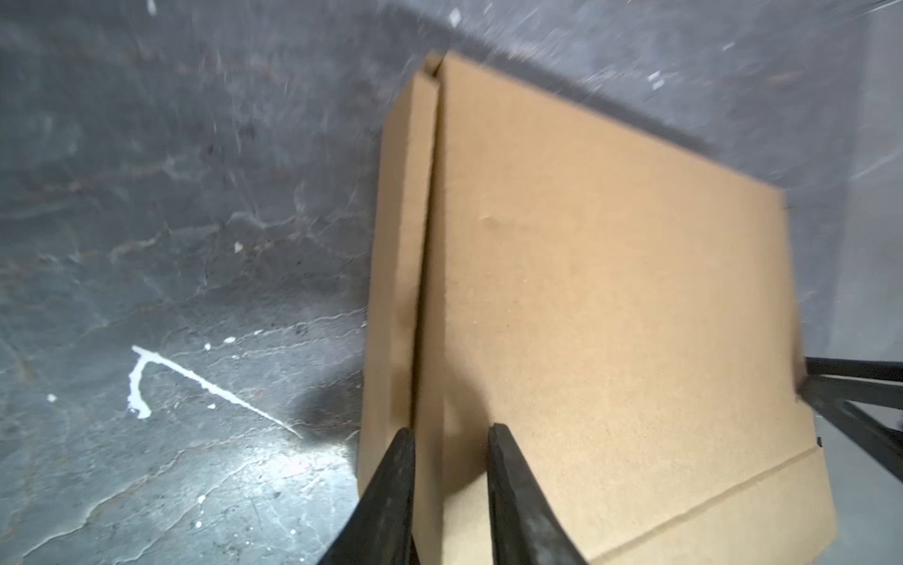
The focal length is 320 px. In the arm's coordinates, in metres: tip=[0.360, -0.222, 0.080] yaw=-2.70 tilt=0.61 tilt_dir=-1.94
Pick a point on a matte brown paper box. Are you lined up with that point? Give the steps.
Matte brown paper box: pixel (603, 326)
Going straight down, the gripper lands at: (448, 451)
Error right in the picture ≈ 0.066 m
Error up in the picture ≈ 0.028 m
Picture right, in the arm's axes = (cos(yaw), sin(yaw)) = (cos(-2.70), sin(-2.70)) = (-0.904, -0.427)
Picture up, in the arm's axes = (-sin(yaw), cos(yaw)) = (0.427, -0.904)
Move = error right × picture right + error up × picture up = 0.066 × (-0.904, -0.427) + 0.028 × (0.427, -0.904) = (-0.048, -0.053) m
New position = tip + move = (0.360, -0.222) + (-0.048, -0.053) = (0.312, -0.275) m
Length of the move = √((-0.048)² + (-0.053)²) = 0.072 m
Lined up (within 0.02 m)? 0.072 ≥ 0.02, so no
